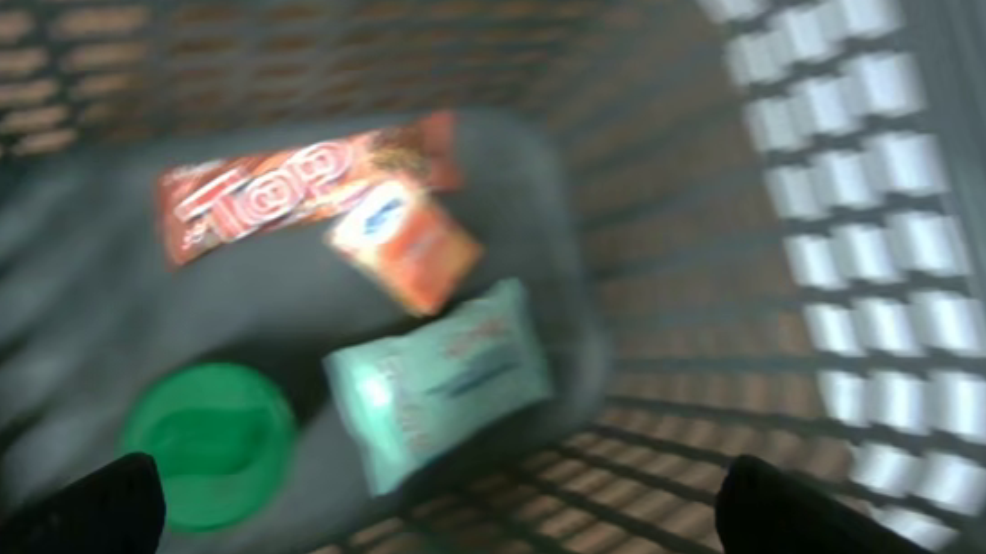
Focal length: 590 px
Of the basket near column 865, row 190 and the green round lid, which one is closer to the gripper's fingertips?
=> green round lid
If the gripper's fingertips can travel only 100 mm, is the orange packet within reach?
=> nope
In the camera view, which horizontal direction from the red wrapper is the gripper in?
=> right
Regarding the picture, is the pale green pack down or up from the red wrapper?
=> down
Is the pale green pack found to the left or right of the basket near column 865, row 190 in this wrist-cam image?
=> left
